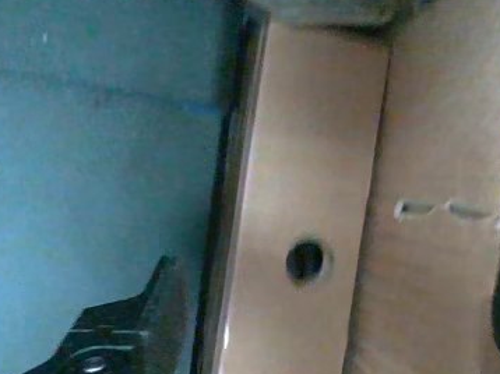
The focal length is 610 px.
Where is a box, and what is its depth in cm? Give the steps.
Position in the image: (284, 304)
Edge pixels: (220, 249), (356, 269)
Apparent size = √((356 − 220)² + (269 − 249)²) = 137 px
Real size ≈ 5.0 cm
Distance = focal length × real size / apparent size = 610 × 5.0 / 137 = 22.3 cm
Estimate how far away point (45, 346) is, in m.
0.24
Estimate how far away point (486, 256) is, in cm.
16.8
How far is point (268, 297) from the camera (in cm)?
21.8
